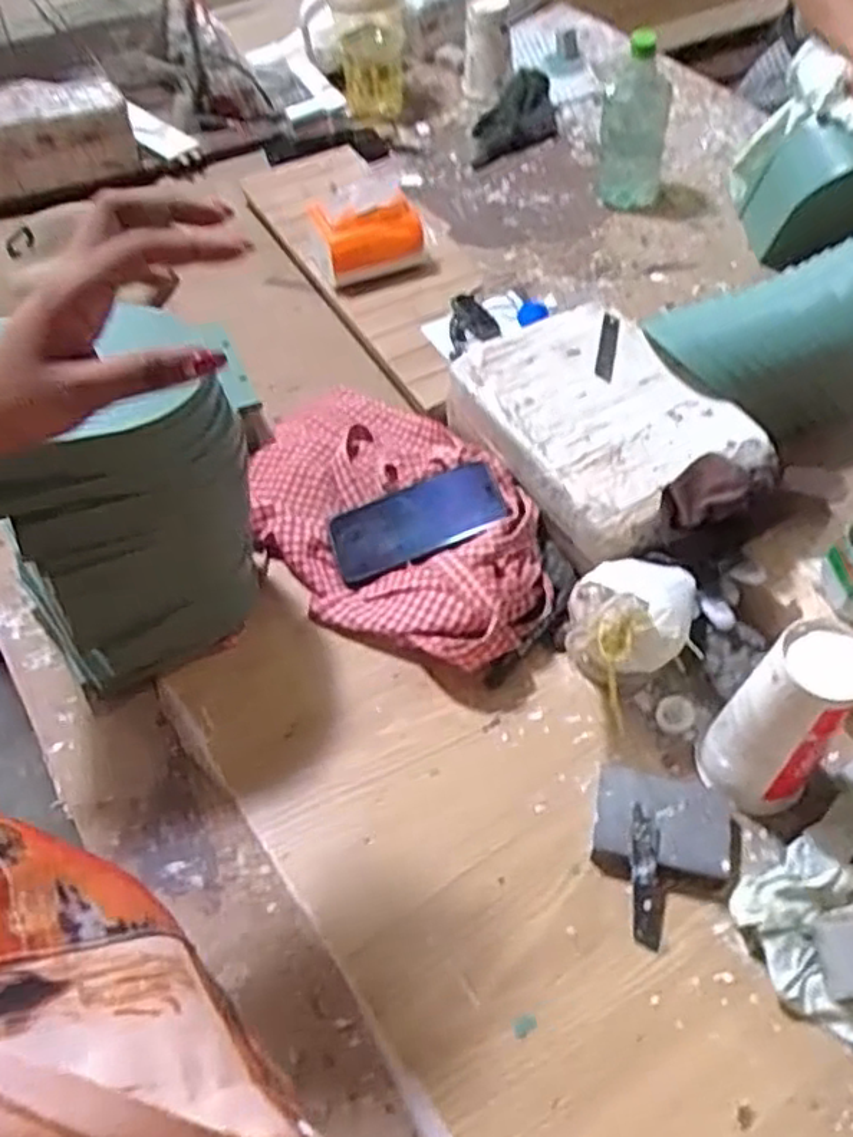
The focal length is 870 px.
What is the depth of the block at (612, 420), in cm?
82.1
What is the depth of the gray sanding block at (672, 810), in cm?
64.0
